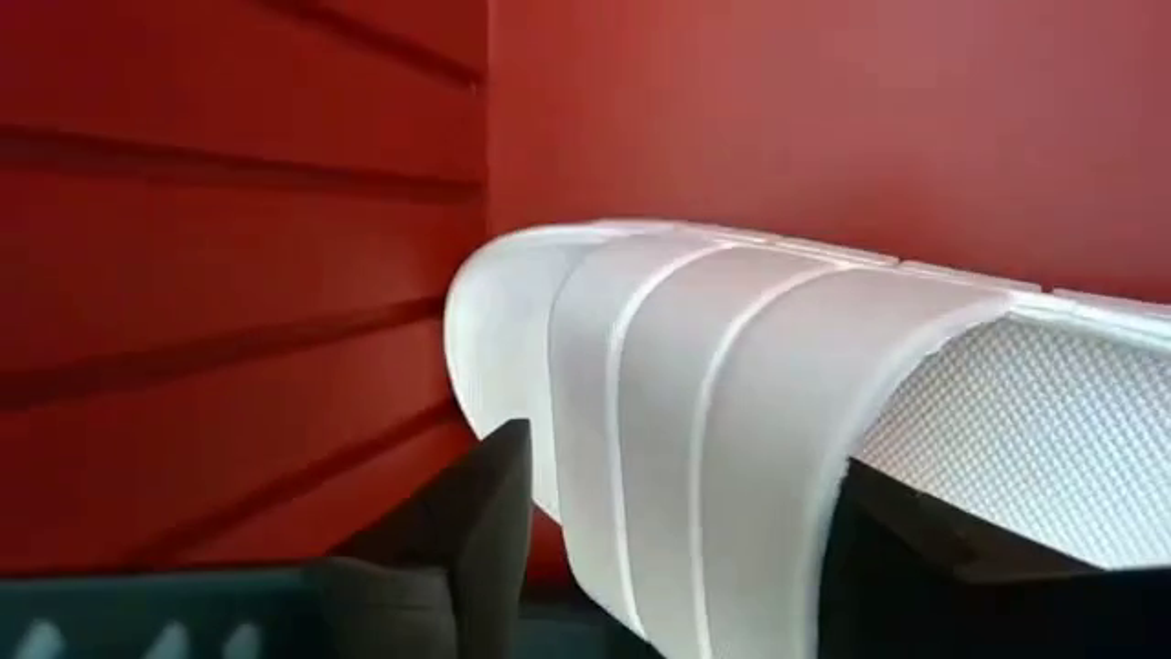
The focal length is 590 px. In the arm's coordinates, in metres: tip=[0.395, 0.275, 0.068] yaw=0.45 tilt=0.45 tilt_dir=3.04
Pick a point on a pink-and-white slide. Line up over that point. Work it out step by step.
Pink-and-white slide: at (769, 440)
Spot straight below the gripper: (645, 438)
Offset right in the image ≈ 0.023 m
Offset up in the image ≈ 0.007 m
Image right, in the arm's axes = (cos(yaw), sin(yaw)) = (cos(0.45), sin(0.45)) = (0.900, 0.435)
Image up, in the arm's axes = (-sin(yaw), cos(yaw)) = (-0.435, 0.900)
Move = offset right × image right + offset up × image up = 0.023 × (0.900, 0.435) + 0.007 × (-0.435, 0.900) = (0.018, 0.016) m
Target = tip + move = (0.395, 0.275) + (0.018, 0.016) = (0.413, 0.291) m
Length of the move = √(0.018² + 0.016²) = 0.024 m
Already lined up (within 0.02 m)? 0.024 ≥ 0.02, so no
